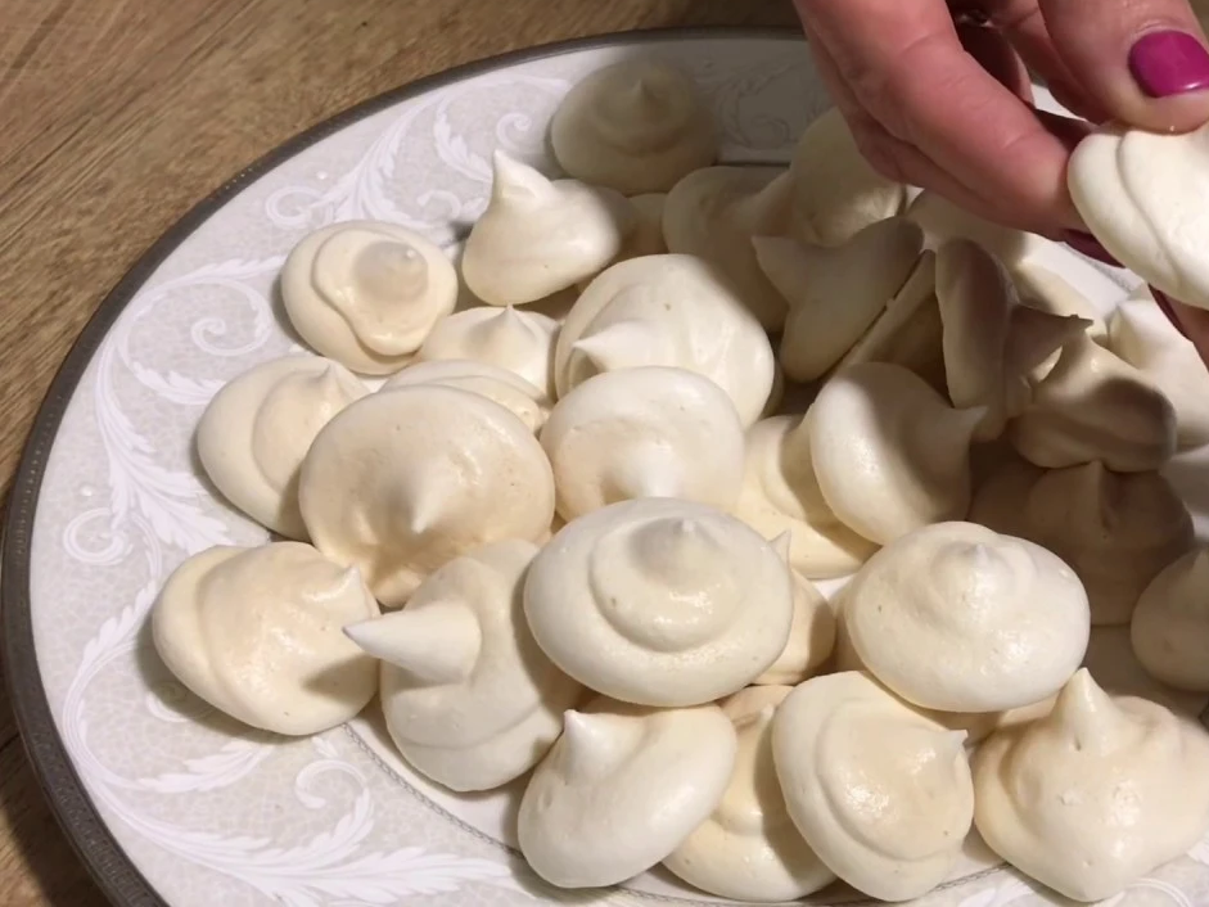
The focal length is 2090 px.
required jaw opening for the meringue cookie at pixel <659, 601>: 3.9 centimetres
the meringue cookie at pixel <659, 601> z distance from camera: 30.3 centimetres
